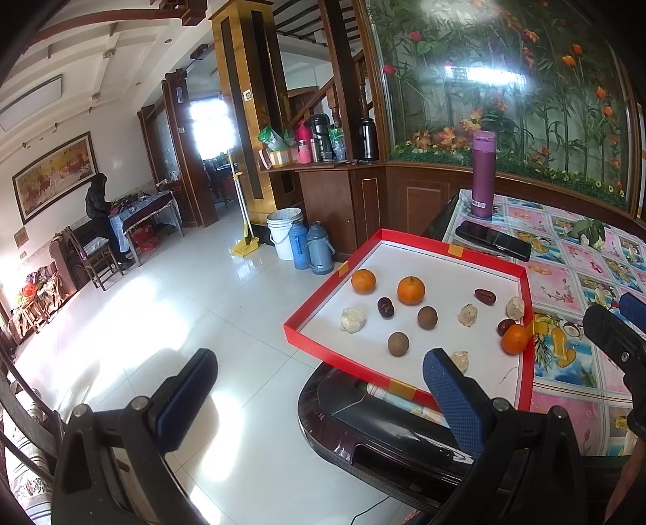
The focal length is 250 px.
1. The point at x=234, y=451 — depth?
approximately 83 cm
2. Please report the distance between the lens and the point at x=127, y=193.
approximately 338 cm
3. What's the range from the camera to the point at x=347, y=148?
approximately 151 cm
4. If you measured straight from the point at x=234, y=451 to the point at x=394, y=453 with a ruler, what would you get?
approximately 99 cm
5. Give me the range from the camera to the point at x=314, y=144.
approximately 165 cm
